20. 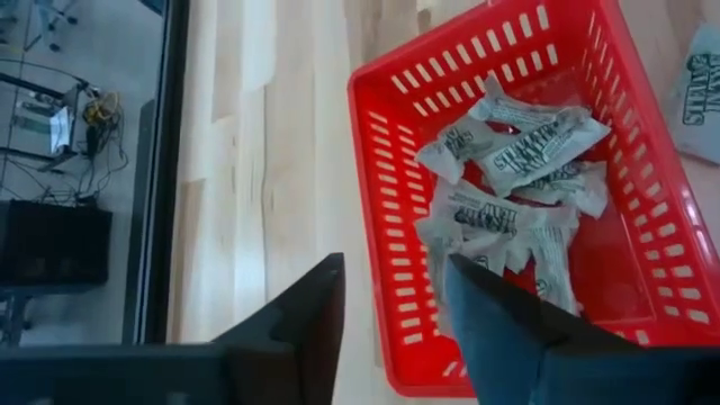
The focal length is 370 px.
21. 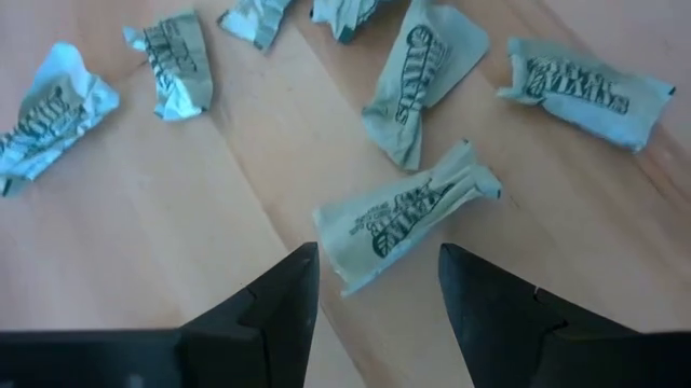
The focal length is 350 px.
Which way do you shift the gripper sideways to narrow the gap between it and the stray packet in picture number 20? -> right
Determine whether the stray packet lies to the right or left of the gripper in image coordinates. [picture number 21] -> right
